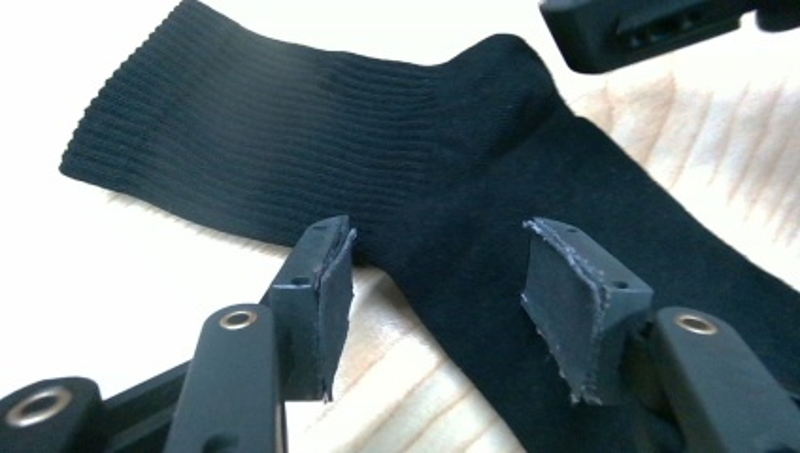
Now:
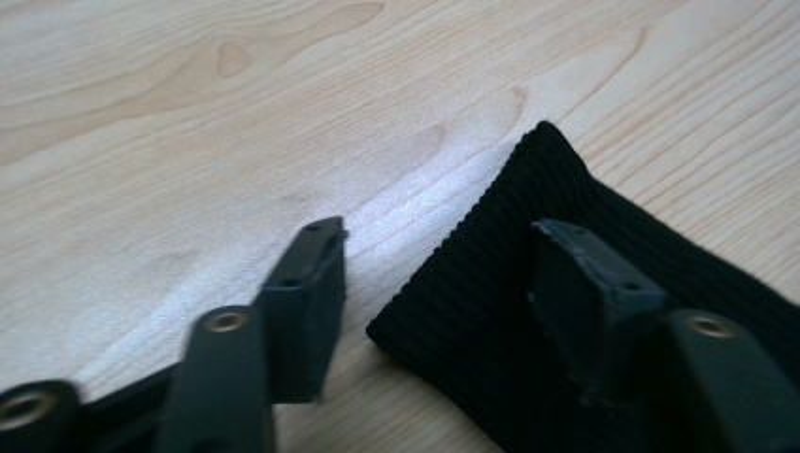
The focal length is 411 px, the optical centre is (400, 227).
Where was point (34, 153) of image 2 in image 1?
out of view
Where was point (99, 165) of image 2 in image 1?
out of view
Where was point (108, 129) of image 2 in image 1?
out of view
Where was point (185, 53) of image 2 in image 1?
out of view
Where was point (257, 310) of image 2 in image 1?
on the gripper
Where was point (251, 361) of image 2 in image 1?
on the gripper
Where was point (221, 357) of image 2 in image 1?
on the gripper
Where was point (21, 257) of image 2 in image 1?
out of view
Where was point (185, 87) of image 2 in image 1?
out of view
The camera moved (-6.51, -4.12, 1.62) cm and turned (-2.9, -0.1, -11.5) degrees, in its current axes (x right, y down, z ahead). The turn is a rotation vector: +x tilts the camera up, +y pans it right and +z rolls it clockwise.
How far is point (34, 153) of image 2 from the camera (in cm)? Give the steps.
Same point in image 1: out of view, so can't triangulate
Depth ≈ 11.6 cm
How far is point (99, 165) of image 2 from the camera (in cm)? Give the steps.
Same point in image 1: out of view, so can't triangulate
Depth ≈ 11.7 cm
